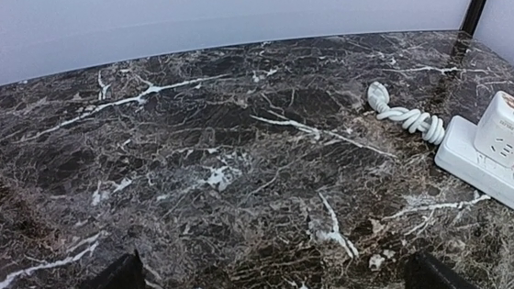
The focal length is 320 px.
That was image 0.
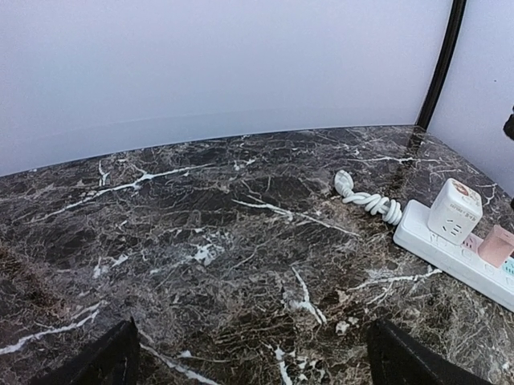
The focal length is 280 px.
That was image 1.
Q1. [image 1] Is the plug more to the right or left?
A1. Right

